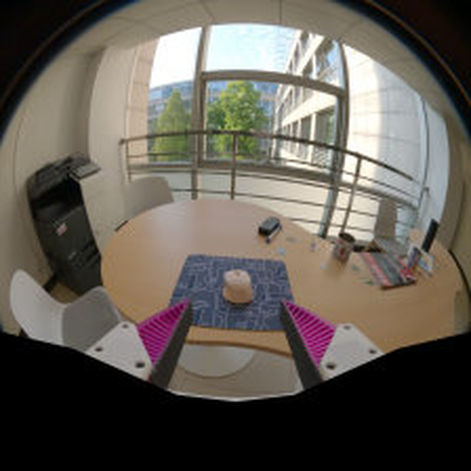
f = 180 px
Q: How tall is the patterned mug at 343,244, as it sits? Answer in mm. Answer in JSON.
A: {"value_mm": 82}
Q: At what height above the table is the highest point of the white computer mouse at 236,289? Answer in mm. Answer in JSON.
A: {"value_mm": 48}
